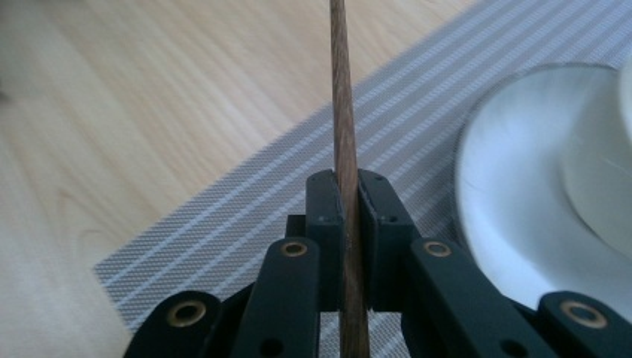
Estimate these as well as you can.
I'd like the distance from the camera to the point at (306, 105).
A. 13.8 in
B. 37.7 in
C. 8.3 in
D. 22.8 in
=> C
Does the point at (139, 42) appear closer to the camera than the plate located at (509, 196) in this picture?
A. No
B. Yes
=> A
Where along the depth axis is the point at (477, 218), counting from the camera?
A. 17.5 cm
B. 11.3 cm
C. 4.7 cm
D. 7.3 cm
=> A
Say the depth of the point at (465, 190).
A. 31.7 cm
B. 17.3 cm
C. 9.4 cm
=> B
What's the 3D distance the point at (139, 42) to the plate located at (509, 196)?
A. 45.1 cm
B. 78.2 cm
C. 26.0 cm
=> C
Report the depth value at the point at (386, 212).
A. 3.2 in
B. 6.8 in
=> A
